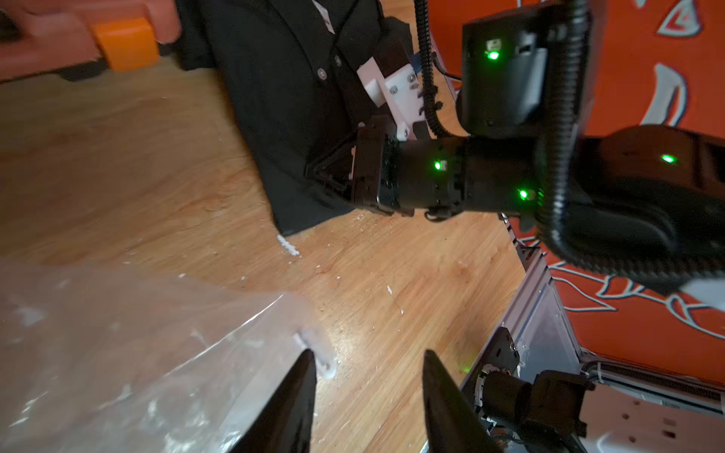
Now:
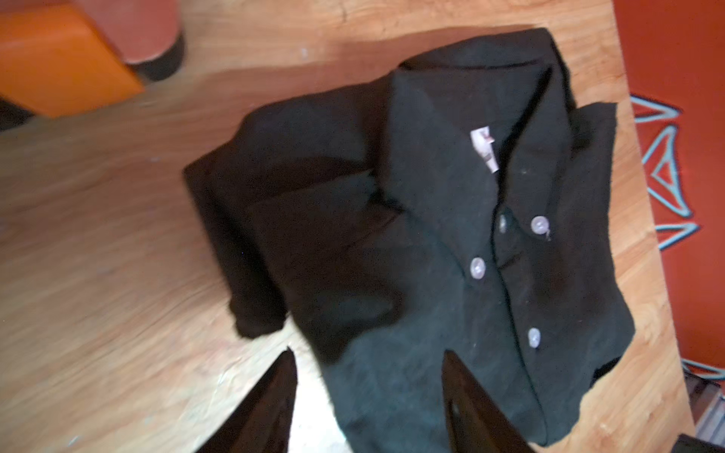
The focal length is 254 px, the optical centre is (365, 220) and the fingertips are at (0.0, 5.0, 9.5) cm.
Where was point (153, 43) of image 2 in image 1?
[170, 34]
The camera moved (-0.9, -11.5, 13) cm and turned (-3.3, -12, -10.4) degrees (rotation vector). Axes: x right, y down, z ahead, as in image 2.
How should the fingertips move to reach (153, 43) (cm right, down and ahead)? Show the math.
Same point in image 1: (170, 34)
Lens distortion: small
Without the rotation = (170, 34) rotated by (3.3, 12, 10.4) degrees = (271, 8)
Disparity in x = 271 - 153 = 118 px
Pixels from centre = 271 - 365 = -94 px
Depth = (focal length * move right - pixels from centre * move ahead) / disparity = (254 * (-0.9) - (-94) * 13) / 118 = (-228.6 - (-1222)) / 118 = 993.4 / 118 = 8.4 cm
Right of the camera ~ -7.1 cm
Down from the camera ~ -5.5 cm
From the fingertips = (right, down, depth) - fingertips = (-7.1, -5.5, 8.4) - (0.0, 5.0, 9.5) = (-7.1, -10.5, -1.1) cm
Between the fingers? no
